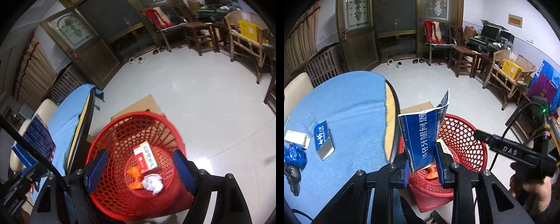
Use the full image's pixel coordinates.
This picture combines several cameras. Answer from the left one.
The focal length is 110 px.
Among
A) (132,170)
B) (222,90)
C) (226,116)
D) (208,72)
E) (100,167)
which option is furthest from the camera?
(208,72)

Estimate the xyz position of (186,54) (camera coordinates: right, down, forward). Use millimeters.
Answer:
(761, -1069, 1350)

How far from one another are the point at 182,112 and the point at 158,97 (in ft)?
1.084

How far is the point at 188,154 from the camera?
26.35 inches

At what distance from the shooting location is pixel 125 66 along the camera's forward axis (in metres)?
2.185

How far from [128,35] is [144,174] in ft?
9.067

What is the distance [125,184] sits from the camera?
0.963 feet

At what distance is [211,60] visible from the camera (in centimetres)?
102.6

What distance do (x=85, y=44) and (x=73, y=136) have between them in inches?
81.19

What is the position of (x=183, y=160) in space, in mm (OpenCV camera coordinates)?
(41, 38, 90)

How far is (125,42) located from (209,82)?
2.209 m

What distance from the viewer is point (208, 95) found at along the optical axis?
81.2cm

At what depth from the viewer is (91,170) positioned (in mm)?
75

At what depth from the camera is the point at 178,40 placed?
1773mm

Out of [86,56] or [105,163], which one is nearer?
[105,163]

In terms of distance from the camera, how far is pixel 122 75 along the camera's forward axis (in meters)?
1.952

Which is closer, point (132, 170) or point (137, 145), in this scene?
point (132, 170)
